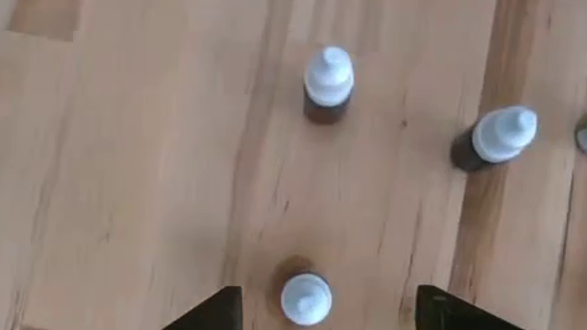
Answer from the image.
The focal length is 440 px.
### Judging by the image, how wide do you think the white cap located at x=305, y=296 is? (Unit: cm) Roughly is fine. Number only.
2

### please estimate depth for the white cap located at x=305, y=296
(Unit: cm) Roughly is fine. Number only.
15

